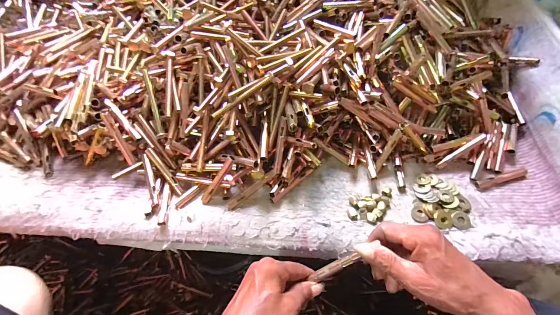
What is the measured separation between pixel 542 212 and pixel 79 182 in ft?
2.30

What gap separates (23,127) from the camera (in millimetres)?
477

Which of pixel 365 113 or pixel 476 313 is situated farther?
pixel 365 113

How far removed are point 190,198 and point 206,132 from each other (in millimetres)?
102

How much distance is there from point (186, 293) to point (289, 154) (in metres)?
0.55

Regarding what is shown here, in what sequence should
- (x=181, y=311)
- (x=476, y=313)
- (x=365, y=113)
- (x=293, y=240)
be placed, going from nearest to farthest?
(x=476, y=313), (x=293, y=240), (x=365, y=113), (x=181, y=311)

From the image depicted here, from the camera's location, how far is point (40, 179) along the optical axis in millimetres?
466

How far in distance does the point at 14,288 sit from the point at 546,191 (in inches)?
31.11

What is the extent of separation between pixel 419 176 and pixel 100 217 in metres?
0.49

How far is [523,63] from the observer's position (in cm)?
48.7

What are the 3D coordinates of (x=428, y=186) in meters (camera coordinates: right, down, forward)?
(0.228, 0.044, 0.443)

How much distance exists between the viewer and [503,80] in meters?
0.50

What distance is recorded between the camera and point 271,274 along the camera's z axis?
11.57 inches

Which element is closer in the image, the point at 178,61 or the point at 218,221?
the point at 218,221

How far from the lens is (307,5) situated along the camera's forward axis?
0.52 metres

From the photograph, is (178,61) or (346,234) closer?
(346,234)

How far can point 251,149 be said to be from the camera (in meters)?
0.44

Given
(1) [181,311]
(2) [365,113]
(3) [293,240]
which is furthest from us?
(1) [181,311]

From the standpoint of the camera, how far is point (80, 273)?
2.413 ft

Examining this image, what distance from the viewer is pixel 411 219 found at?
0.42 meters

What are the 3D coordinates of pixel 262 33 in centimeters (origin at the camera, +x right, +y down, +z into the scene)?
(-3.1, -21.7, 50.4)

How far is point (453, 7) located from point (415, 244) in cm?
45.1

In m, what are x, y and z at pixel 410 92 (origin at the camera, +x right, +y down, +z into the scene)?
(0.206, -0.103, 0.455)
